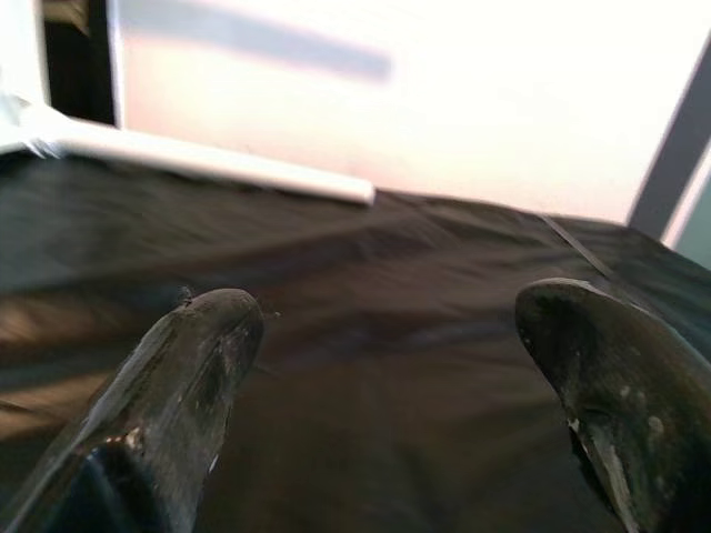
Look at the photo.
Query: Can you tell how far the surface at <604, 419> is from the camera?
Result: About 7.0 centimetres from the camera.
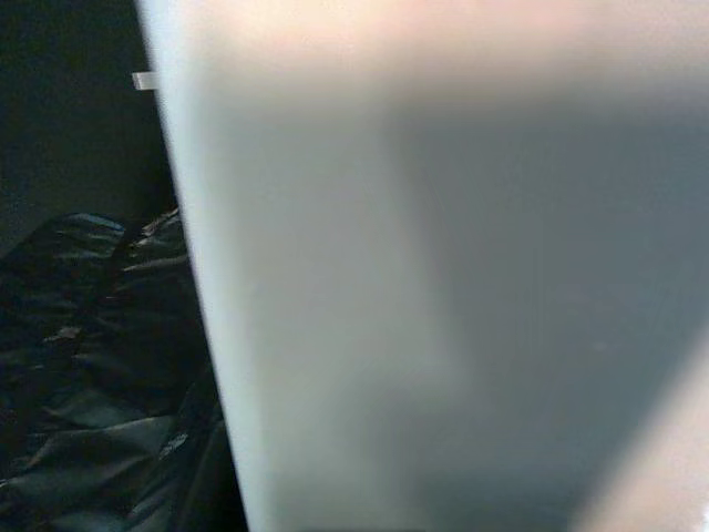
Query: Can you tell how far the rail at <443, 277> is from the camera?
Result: About 4.6 centimetres from the camera.
